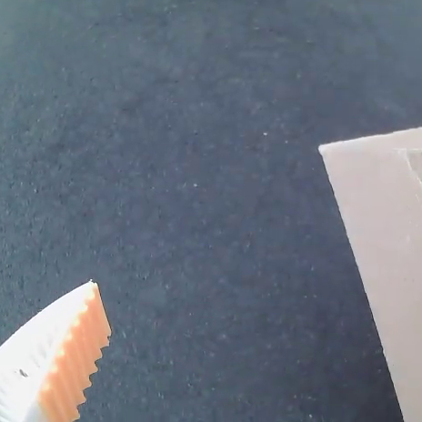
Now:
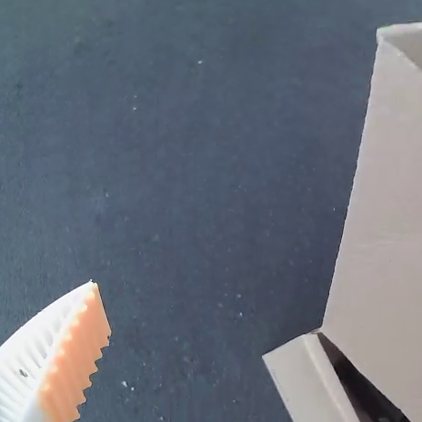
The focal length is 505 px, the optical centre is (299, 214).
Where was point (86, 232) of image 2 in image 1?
[146, 326]
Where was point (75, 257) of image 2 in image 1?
[133, 354]
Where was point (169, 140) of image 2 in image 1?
[235, 227]
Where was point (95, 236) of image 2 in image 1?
[156, 331]
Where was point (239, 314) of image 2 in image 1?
[311, 416]
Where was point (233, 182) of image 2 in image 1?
[304, 277]
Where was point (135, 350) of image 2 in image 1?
out of view
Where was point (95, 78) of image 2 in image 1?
[149, 148]
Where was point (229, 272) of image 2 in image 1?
[301, 374]
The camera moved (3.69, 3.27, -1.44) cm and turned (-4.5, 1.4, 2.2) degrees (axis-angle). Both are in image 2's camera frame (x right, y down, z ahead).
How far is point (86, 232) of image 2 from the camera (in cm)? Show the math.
In image 1: (146, 326)
Lens distortion: too large to triangulate
Depth ≈ 26.7 cm
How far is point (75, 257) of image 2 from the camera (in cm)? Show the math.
In image 1: (133, 354)
Lens distortion: too large to triangulate
Depth ≈ 25.8 cm
